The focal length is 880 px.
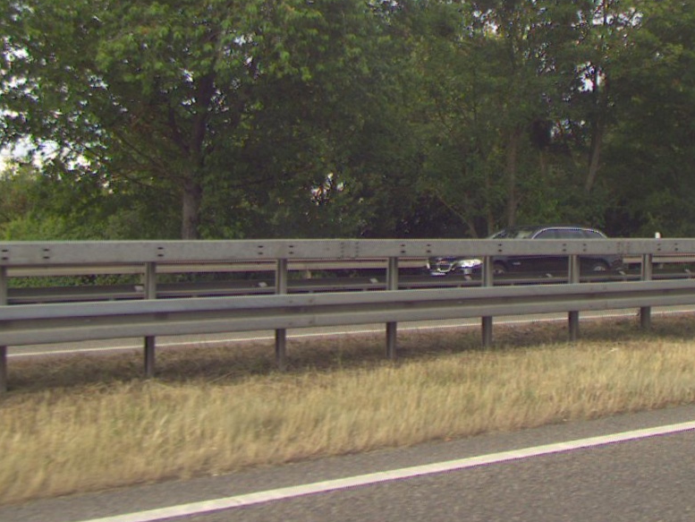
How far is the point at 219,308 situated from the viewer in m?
7.99

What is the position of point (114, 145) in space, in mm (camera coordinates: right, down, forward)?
(-7159, -3381, 26544)

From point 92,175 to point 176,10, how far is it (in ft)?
25.0

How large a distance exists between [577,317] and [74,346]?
20.1 feet

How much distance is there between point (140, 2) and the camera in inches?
698

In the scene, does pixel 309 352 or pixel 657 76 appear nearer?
pixel 309 352

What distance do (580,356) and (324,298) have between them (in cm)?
247

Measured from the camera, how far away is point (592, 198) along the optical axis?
1142 inches

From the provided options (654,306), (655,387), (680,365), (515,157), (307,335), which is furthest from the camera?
(515,157)

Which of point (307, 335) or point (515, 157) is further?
point (515, 157)

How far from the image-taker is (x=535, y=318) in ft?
38.7

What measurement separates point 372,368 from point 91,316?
2477 mm

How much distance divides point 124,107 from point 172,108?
1.79 metres

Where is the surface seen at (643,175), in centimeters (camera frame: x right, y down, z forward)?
(1035, -289, 3113)

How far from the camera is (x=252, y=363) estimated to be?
28.2 feet

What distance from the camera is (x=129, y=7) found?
17.4m

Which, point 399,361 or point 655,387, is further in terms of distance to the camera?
point 399,361

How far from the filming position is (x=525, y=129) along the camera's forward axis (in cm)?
3413

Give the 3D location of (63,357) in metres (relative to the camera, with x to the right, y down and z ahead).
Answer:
(-2.67, 0.87, 8.23)

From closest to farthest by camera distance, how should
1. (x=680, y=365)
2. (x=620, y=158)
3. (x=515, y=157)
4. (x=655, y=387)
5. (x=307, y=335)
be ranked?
(x=655, y=387)
(x=680, y=365)
(x=307, y=335)
(x=515, y=157)
(x=620, y=158)

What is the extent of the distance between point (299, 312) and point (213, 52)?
10.1 metres

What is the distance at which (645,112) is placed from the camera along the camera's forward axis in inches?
1219

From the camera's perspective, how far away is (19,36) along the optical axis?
64.5 ft
